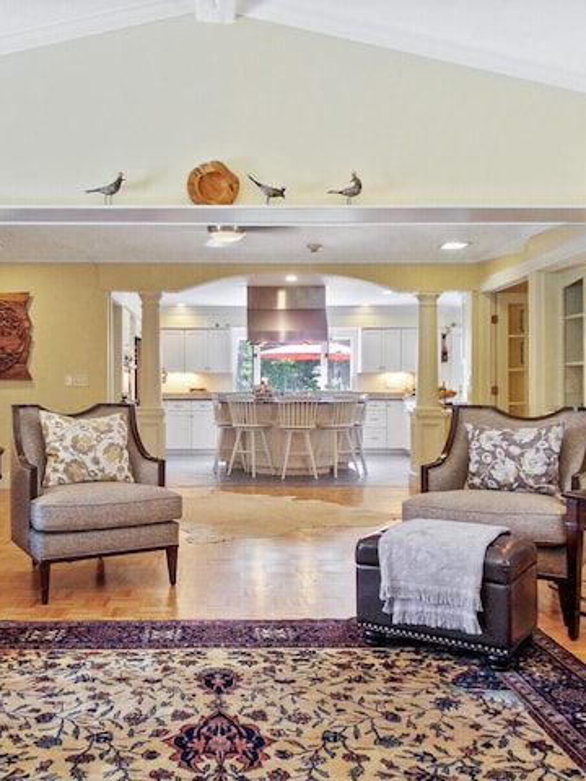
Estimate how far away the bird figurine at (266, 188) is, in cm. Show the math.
Endpoints: (247, 178), (286, 191)
Physical size ≈ 20.7 cm
Apparent size = √((286 − 247)² + (191 − 178)²) = 41 px
Focal length ≈ 730 px
Distance from the camera = focal length × physical size ÷ apparent size = 730 × 20.7 ÷ 41 = 368.6 cm
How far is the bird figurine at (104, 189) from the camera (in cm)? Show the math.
Endpoints: (85, 193), (123, 173)
Physical size ≈ 22.1 cm
Apparent size = √((123 − 85)² + (193 − 173)²) = 43 px
Distance from the camera = focal length × physical size ÷ apparent size = 730 × 22.1 ÷ 43 = 375.2 cm
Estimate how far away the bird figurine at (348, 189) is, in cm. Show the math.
Endpoints: (328, 193), (356, 172)
Physical size ≈ 17.9 cm
Apparent size = √((356 − 328)² + (193 − 172)²) = 35 px
Distance from the camera = focal length × physical size ÷ apparent size = 730 × 17.9 ÷ 35 = 373.3 cm
